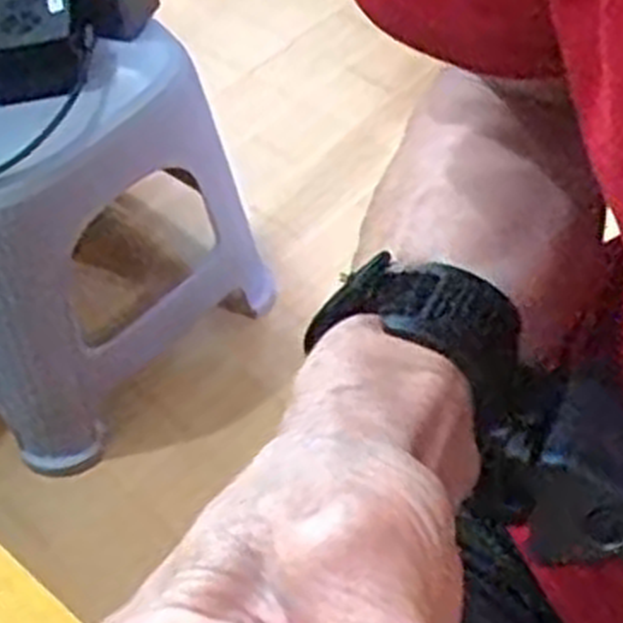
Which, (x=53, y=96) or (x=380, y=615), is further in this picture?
(x=53, y=96)

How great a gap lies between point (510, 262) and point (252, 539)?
145 mm

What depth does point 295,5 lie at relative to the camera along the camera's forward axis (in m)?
1.459

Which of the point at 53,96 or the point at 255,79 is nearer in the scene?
the point at 53,96

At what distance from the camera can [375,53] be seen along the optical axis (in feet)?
4.555

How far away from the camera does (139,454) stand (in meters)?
0.966

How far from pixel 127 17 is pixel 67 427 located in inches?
14.33

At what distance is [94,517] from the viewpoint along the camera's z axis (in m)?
0.918

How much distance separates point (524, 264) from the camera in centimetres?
31.0

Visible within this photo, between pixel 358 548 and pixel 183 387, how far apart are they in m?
0.822

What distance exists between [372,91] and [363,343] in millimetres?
1104

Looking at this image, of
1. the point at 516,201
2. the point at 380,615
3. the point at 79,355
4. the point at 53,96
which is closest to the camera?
the point at 380,615

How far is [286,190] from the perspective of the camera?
119.1 centimetres

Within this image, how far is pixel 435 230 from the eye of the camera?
308mm

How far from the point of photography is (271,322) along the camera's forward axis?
3.456 ft

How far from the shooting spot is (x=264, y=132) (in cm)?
123.9

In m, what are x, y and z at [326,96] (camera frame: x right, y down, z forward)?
(0.018, -0.267, 1.321)

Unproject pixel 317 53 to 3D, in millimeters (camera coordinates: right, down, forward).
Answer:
(7, -333, 1379)

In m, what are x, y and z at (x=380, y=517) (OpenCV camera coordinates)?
(0.012, 0.037, 0.185)

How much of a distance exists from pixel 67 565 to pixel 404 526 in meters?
0.749

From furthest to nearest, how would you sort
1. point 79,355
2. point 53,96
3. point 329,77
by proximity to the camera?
point 329,77
point 79,355
point 53,96
